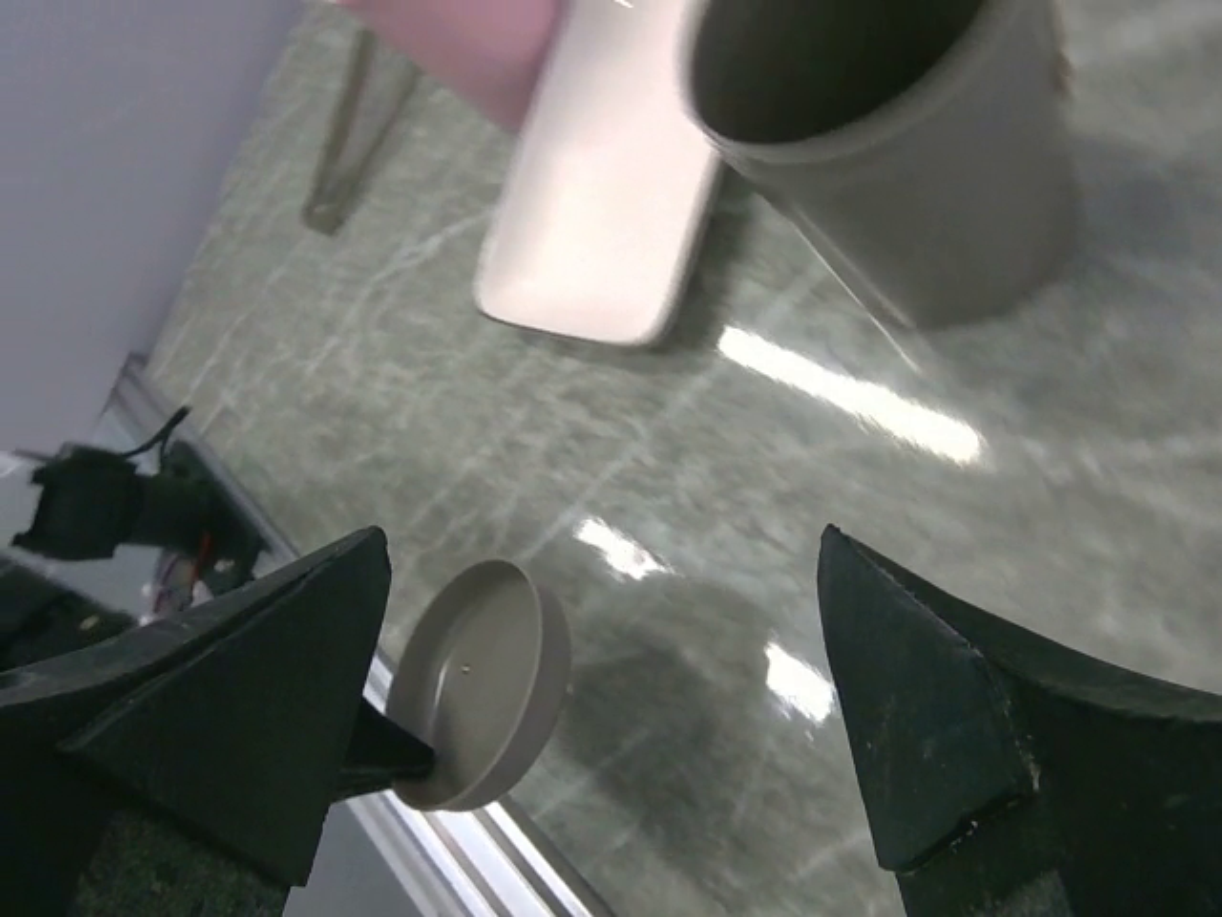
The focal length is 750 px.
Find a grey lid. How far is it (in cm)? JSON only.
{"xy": [482, 679], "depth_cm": 35.1}
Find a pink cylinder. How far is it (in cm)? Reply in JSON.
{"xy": [482, 46], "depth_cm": 46.7}
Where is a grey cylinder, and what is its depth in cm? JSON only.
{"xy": [898, 125], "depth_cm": 20.3}
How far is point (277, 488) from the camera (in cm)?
62.3
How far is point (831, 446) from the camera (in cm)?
35.6
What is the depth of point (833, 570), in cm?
13.6
